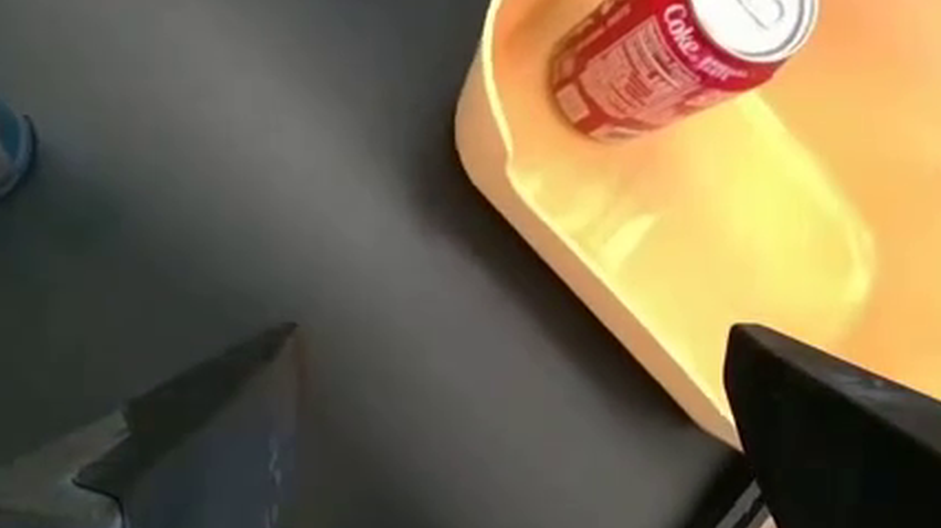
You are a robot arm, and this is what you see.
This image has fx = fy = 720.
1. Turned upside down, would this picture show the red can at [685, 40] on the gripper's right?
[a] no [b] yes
a
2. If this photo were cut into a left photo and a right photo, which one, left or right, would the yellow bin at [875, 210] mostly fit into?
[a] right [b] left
a
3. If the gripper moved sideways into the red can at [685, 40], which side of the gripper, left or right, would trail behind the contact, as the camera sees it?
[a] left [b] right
a
